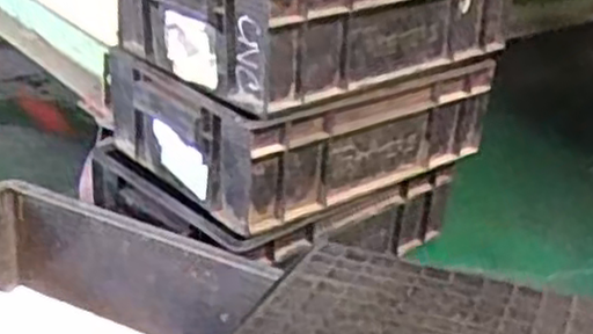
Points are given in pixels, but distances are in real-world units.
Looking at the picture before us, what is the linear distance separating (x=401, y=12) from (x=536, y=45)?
754 millimetres

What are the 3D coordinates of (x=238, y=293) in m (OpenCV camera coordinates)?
(-0.050, 0.110, 0.756)

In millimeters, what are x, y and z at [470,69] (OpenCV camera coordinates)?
(185, -104, 898)

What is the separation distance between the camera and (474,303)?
537 millimetres

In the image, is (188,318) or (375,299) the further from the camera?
(188,318)

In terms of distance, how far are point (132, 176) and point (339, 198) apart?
210 mm

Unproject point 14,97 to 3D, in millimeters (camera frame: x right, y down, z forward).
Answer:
(-427, -105, 1325)

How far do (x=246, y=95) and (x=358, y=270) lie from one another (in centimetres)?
23.3

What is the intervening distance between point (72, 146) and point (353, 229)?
468mm

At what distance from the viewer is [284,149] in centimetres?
76.8

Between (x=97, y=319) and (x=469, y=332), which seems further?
(x=97, y=319)

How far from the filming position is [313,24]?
2.389 ft

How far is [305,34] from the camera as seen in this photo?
0.729 m

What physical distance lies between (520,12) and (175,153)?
0.772 m

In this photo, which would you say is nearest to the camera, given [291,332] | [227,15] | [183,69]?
[291,332]

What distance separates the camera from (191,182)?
83.3 centimetres

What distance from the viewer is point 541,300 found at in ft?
1.774

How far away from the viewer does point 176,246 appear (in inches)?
30.69

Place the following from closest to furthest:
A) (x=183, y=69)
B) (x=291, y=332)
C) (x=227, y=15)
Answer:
(x=291, y=332)
(x=227, y=15)
(x=183, y=69)

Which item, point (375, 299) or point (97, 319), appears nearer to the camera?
point (375, 299)

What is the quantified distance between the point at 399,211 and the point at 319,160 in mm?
176

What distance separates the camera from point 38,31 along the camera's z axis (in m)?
1.087

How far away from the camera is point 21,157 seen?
1.134 m
